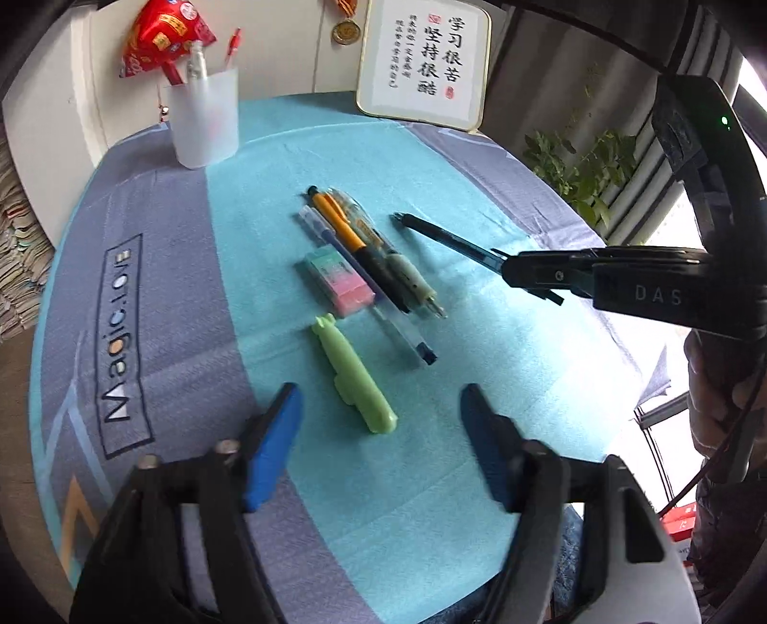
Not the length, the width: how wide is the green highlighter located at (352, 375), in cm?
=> 1.8 centimetres or so.
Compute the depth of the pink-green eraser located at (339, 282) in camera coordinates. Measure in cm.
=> That's 16.3 centimetres.
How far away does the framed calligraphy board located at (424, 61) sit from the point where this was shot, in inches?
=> Somewhere near 11.9 inches.
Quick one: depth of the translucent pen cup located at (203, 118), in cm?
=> I'd say 18.4 centimetres.
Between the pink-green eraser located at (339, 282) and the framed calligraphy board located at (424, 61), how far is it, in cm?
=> Approximately 37.9 centimetres.
